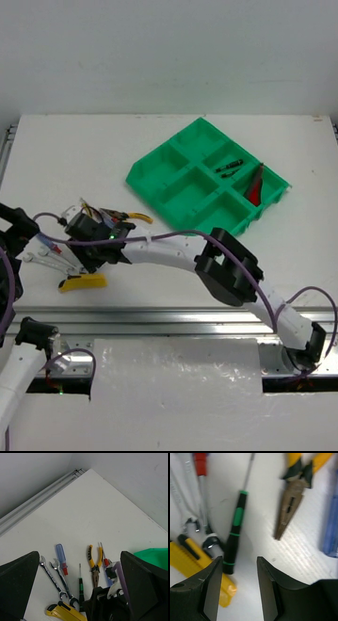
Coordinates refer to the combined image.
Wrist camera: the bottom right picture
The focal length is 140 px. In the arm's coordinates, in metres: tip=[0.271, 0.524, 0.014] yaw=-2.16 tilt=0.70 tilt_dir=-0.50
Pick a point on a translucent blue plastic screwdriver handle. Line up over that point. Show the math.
Translucent blue plastic screwdriver handle: at (337, 512)
Spot straight below the gripper: (240, 554)
Error right in the image ≈ 0.107 m
Error up in the image ≈ 0.050 m
Image right, in the arm's axes = (cos(yaw), sin(yaw)) = (cos(-2.16), sin(-2.16)) = (-0.556, -0.831)
Image up, in the arm's axes = (-sin(yaw), cos(yaw)) = (0.831, -0.556)
Move = error right * image right + error up * image up = 0.107 * (-0.556, -0.831) + 0.050 * (0.831, -0.556) = (-0.018, -0.117) m
New position = tip + move = (0.271, 0.524) + (-0.018, -0.117) = (0.253, 0.407) m
Distance to move = sqrt((-0.018)^2 + (-0.117)^2) = 0.118 m
Lined up before moving (within 0.02 m)? 0.118 >= 0.02, so no
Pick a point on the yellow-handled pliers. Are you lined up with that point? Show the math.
Yellow-handled pliers: at (290, 502)
Spot straight below the gripper: (240, 554)
Error right in the image ≈ 0.054 m
Error up in the image ≈ 0.061 m
Image right, in the arm's axes = (cos(yaw), sin(yaw)) = (cos(-2.16), sin(-2.16)) = (-0.556, -0.831)
Image up, in the arm's axes = (-sin(yaw), cos(yaw)) = (0.831, -0.556)
Move = error right * image right + error up * image up = 0.054 * (-0.556, -0.831) + 0.061 * (0.831, -0.556) = (0.021, -0.079) m
New position = tip + move = (0.271, 0.524) + (0.021, -0.079) = (0.292, 0.445) m
Distance to move = sqrt(0.021^2 + (-0.079)^2) = 0.082 m
Lined up (within 0.02 m)? 0.082 >= 0.02, so no
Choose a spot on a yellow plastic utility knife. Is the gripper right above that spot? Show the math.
Yellow plastic utility knife: at (189, 554)
Spot straight below the gripper: (240, 554)
Error right in the image ≈ -0.063 m
Error up in the image ≈ 0.000 m
Image right, in the arm's axes = (cos(yaw), sin(yaw)) = (cos(-2.16), sin(-2.16)) = (-0.556, -0.831)
Image up, in the arm's axes = (-sin(yaw), cos(yaw)) = (0.831, -0.556)
Move = error right * image right + error up * image up = -0.063 * (-0.556, -0.831) + 0.000 * (0.831, -0.556) = (0.035, 0.052) m
New position = tip + move = (0.271, 0.524) + (0.035, 0.052) = (0.306, 0.576) m
Distance to move = sqrt(0.035^2 + 0.052^2) = 0.063 m
Lined up (within 0.02 m)? 0.063 >= 0.02, so no
